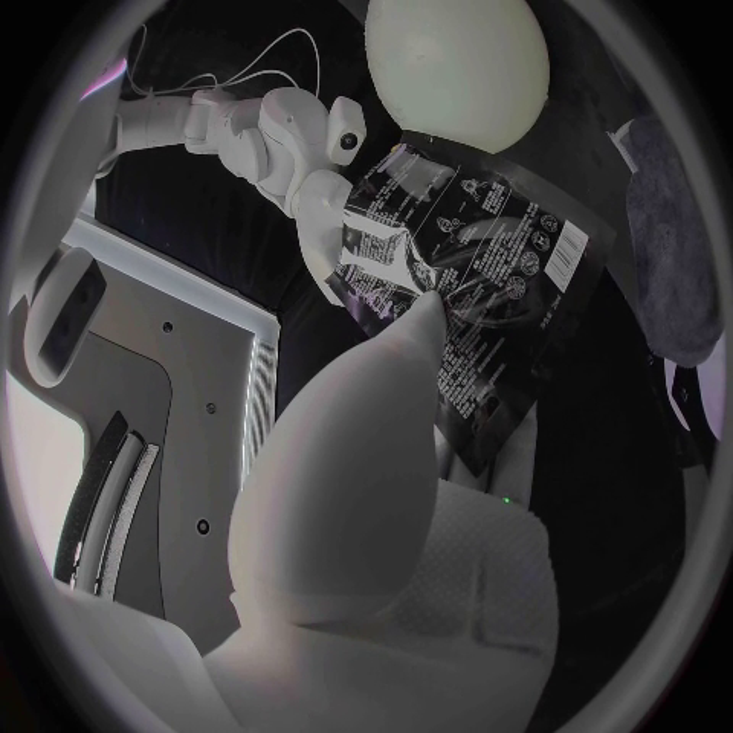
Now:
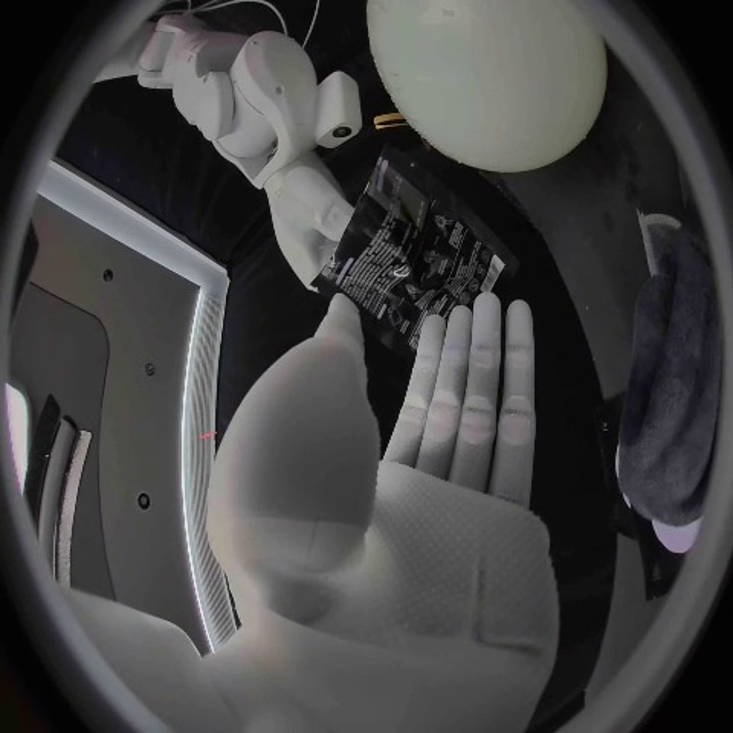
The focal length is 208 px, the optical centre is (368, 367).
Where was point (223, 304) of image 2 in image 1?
[276, 348]
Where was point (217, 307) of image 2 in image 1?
[271, 351]
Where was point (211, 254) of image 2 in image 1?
[261, 304]
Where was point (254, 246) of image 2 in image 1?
[301, 292]
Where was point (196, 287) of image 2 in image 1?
[250, 334]
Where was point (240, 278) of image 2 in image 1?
[290, 323]
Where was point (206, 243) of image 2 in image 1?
[256, 295]
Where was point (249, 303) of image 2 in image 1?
[301, 343]
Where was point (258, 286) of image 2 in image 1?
[308, 327]
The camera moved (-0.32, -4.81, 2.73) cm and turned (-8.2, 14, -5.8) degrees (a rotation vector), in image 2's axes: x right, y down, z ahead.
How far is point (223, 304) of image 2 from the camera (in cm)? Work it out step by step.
Same point in image 1: (276, 348)
Lens distortion: too large to triangulate
Depth by eye ≈ 121.9 cm
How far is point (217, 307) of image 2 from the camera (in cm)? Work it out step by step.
Same point in image 1: (271, 351)
Lens distortion: too large to triangulate
Depth by eye ≈ 117.8 cm
